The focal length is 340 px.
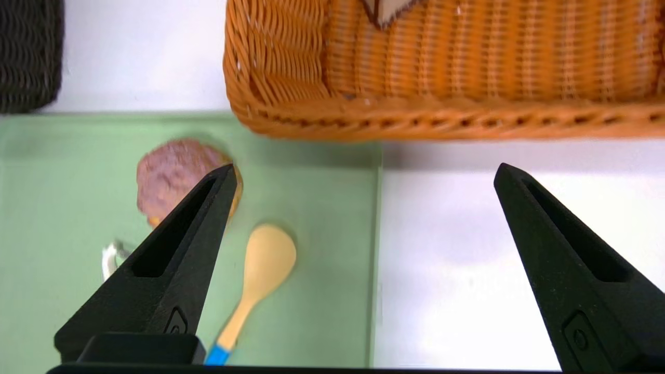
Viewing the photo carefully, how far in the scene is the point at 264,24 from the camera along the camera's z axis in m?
0.209

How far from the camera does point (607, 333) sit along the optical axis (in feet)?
0.213

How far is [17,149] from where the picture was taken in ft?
1.081

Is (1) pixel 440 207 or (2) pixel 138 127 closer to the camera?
(1) pixel 440 207

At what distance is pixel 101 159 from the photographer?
0.310 m

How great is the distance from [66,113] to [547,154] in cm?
41.9

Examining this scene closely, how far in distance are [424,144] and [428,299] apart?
11.5 centimetres

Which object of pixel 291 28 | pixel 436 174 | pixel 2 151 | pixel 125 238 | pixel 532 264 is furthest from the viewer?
pixel 2 151

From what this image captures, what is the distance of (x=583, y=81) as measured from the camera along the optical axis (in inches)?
8.71

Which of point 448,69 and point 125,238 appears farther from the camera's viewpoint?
point 125,238

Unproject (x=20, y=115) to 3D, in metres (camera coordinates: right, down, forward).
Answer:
(-0.297, -0.070, 0.315)

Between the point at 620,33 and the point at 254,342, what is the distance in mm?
338

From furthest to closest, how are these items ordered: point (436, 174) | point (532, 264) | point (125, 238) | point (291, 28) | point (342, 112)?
point (125, 238) > point (436, 174) > point (291, 28) > point (342, 112) > point (532, 264)

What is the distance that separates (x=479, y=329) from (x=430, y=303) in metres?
0.037

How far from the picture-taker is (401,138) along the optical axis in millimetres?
173

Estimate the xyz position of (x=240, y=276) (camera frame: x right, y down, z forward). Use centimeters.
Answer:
(-7.7, 7.1, 27.4)

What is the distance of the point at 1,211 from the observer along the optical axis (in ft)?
1.079

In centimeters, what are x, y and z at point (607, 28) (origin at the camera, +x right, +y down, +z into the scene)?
(17.8, -10.5, 21.8)

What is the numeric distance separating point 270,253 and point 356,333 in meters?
0.089

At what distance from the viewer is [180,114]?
0.294m

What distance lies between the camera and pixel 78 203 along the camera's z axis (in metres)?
0.312

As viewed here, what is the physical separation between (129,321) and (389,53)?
0.236 metres

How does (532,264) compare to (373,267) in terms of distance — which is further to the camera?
(373,267)
